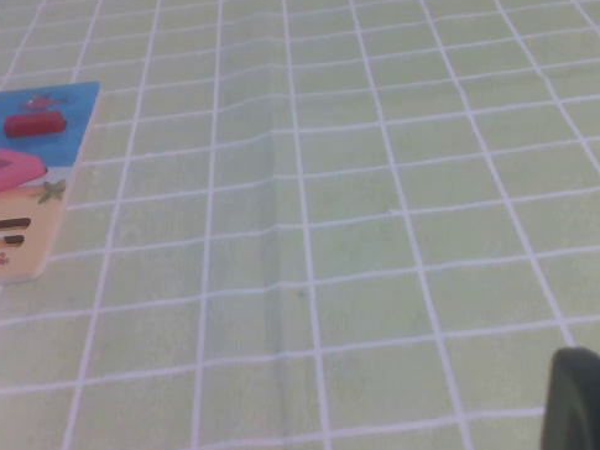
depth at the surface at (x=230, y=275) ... 32.3 cm
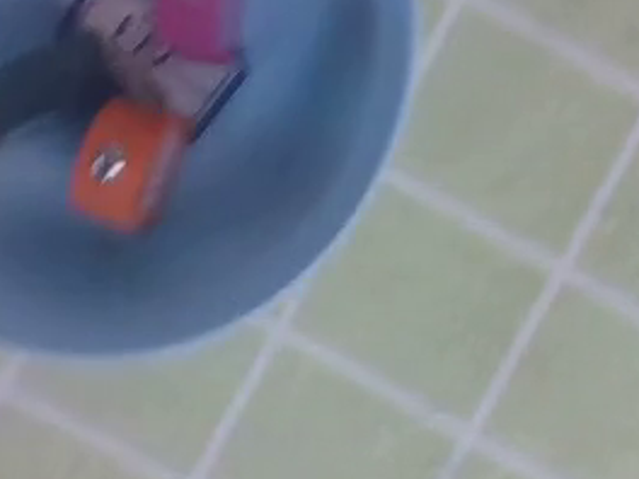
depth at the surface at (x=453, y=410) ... 31.6 cm
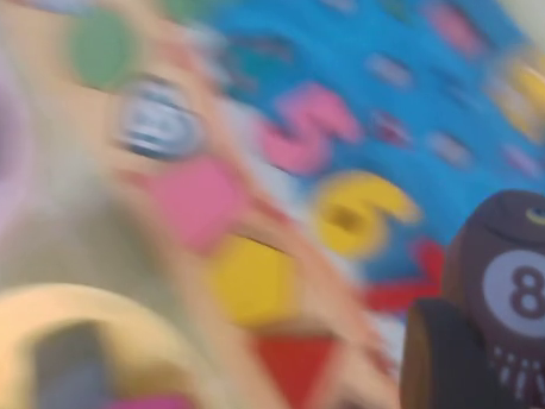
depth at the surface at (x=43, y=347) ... 28.9 cm
